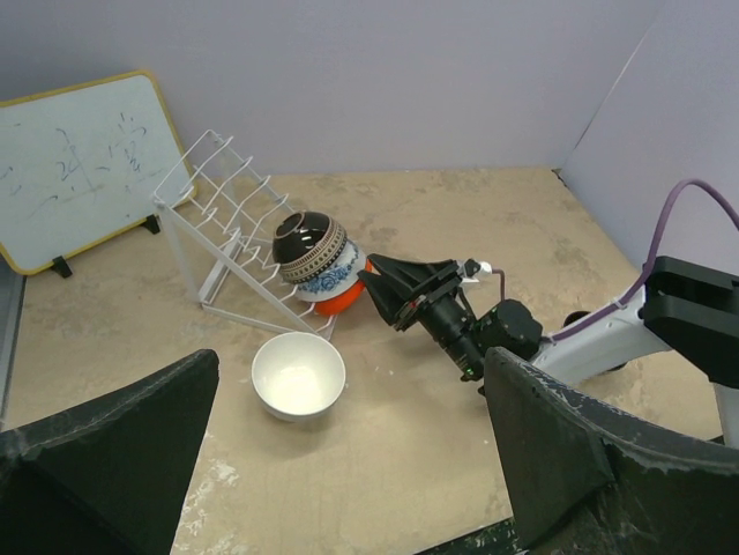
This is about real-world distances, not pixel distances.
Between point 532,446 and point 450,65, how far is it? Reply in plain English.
The actual distance between point 450,65 and point 532,446 is close to 885 mm.
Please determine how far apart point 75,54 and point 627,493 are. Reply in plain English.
distance from point 75,54 to point 627,493 is roughly 836 mm
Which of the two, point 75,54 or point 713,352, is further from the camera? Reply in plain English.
Comparing point 75,54 with point 713,352, the object at greater depth is point 75,54.
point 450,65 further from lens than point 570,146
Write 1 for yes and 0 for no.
0
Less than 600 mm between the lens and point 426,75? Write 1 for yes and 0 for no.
0
